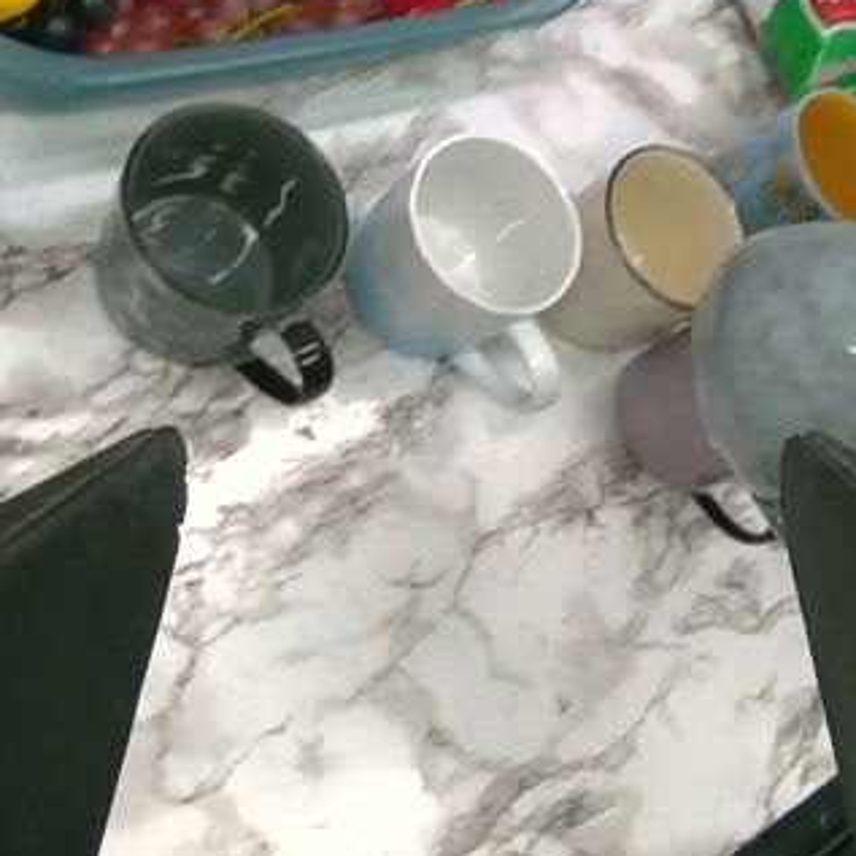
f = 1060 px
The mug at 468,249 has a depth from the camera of 0.542 meters.
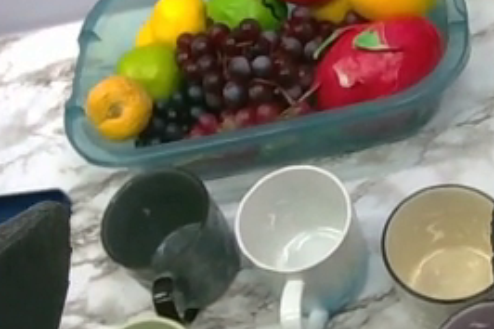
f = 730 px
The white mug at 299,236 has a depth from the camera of 0.593 meters.
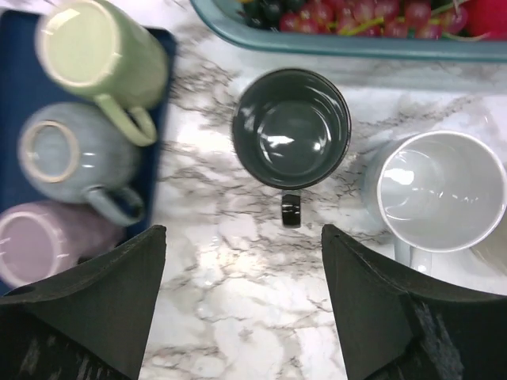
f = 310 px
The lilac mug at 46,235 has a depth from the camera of 0.273 meters.
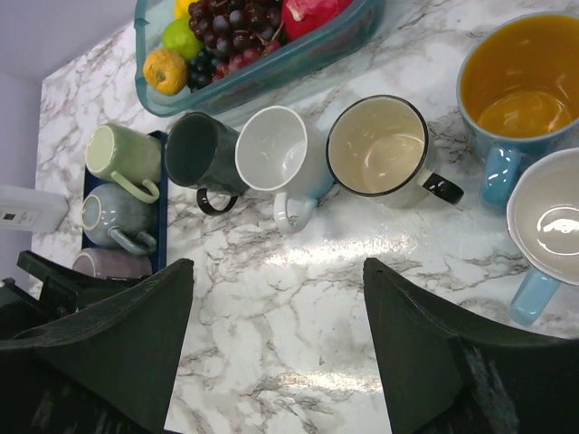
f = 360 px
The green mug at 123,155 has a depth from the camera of 0.507 meters.
